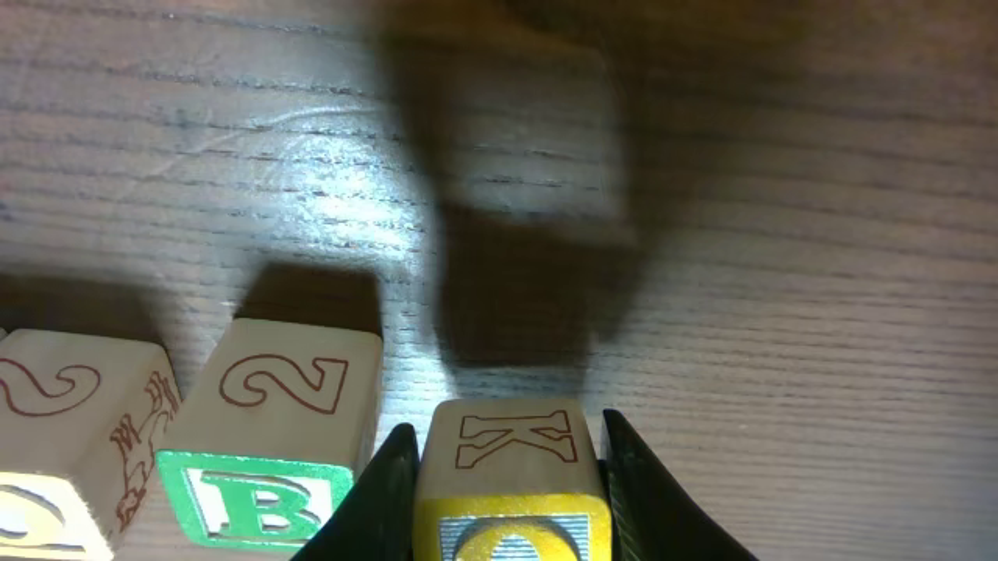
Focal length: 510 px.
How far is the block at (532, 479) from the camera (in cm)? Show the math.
Physical span ≈ 2.9 cm
Opposite edges: (418, 479), (601, 479)
Span in the image = 601 − 418 = 183 px
Distance = focal length × physical span / span in the image = 510 × 2.9 / 183 = 8.1 cm
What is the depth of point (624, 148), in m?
0.080
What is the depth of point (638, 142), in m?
0.079
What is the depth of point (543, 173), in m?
0.082
